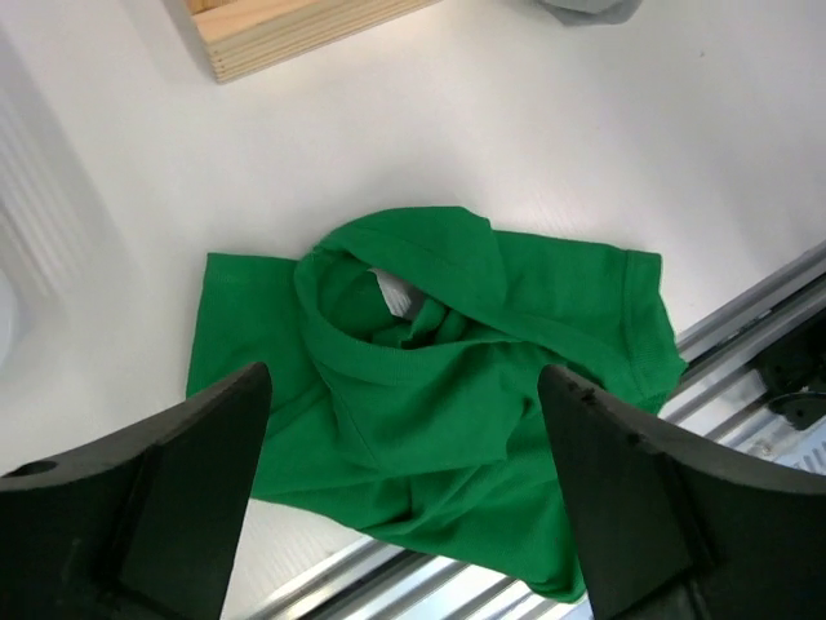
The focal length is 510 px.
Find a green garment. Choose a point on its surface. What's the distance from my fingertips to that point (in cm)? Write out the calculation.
Where the fingertips would meet: pixel (408, 380), depth ≈ 14.9 cm
Green garment: pixel (405, 432), depth ≈ 29.0 cm
Forward = object depth - fingertip depth = 29.0 - 14.9 = 14.1 cm
Right of the fingertips ≈ -0.3 cm
Down from the fingertips ≈ 4.8 cm
Distance = √(forward² + right² + down²) = √(14.1² + (-0.3)² + 4.8²) = 14.9 cm
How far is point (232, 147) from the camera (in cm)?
32.8
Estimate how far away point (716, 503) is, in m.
0.066
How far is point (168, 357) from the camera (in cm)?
31.2
